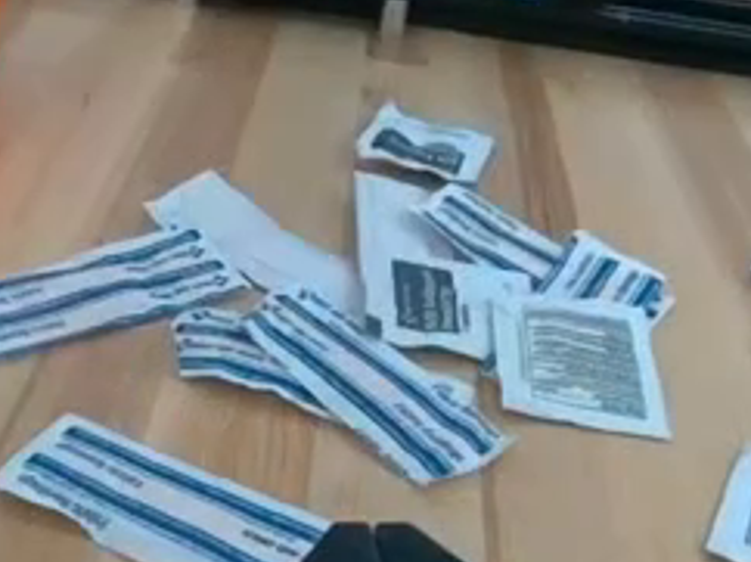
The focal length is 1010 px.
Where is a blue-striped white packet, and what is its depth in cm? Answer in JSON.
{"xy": [228, 541], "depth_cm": 23.3}
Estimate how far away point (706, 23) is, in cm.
52.0
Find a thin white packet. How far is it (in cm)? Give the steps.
Pixel: (572, 343)
Endpoints: (496, 348), (655, 375)
Size in the image = sqrt((655 - 496)^2 + (375 - 348)^2) = 161 px
Real size: about 4.9 cm
Distance = focal length * real size / size in the image = 1010 * 4.9 / 161 = 30.7 cm
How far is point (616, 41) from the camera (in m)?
0.516
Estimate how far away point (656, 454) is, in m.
0.273
